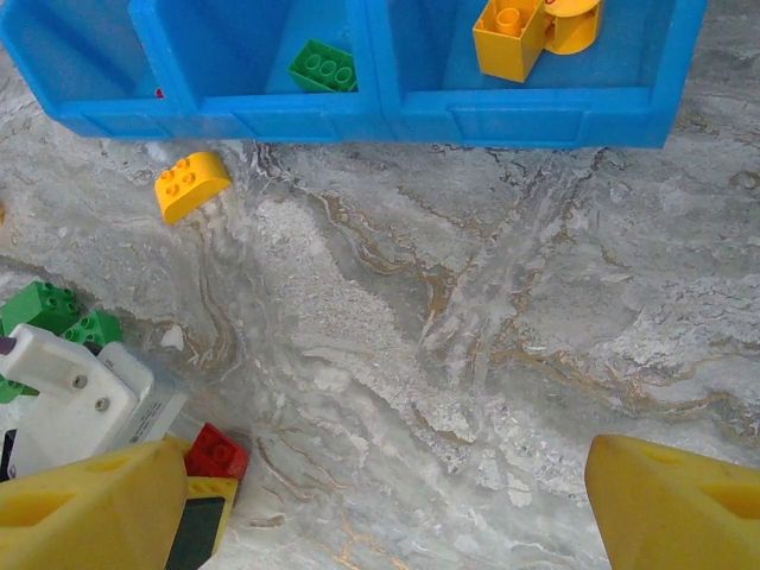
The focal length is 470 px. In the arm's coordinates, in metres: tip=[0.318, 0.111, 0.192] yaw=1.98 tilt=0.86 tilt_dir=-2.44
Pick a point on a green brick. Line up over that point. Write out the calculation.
Green brick: at (323, 68)
Spot straight below the gripper: (490, 463)
Gap right in the image ≈ -0.090 m
Gap up in the image ≈ 0.275 m
Image right, in the arm's axes = (cos(yaw), sin(yaw)) = (cos(1.98), sin(1.98)) = (-0.398, 0.917)
Image up, in the arm's axes = (-sin(yaw), cos(yaw)) = (-0.917, -0.398)
Move = gap right × image right + gap up × image up = -0.090 × (-0.398, 0.917) + 0.275 × (-0.917, -0.398) = (-0.216, -0.192) m
Goal = tip + move = (0.318, 0.111) + (-0.216, -0.192) = (0.102, -0.081) m
Distance to move = √((-0.216)² + (-0.192)²) = 0.289 m
Lined up before the move (within 0.02 m)? 0.289 ≥ 0.02, so no
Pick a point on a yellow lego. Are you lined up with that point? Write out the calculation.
Yellow lego: at (198, 177)
Spot straight below the gripper: (490, 463)
Gap right in the image ≈ -0.197 m
Gap up in the image ≈ 0.209 m
Image right, in the arm's axes = (cos(yaw), sin(yaw)) = (cos(1.98), sin(1.98)) = (-0.398, 0.917)
Image up, in the arm's axes = (-sin(yaw), cos(yaw)) = (-0.917, -0.398)
Move = gap right × image right + gap up × image up = -0.197 × (-0.398, 0.917) + 0.209 × (-0.917, -0.398) = (-0.113, -0.264) m
Goal = tip + move = (0.318, 0.111) + (-0.113, -0.264) = (0.205, -0.153) m
Distance to move = √((-0.113)² + (-0.264)²) = 0.287 m
Lined up (within 0.02 m)? 0.287 ≥ 0.02, so no
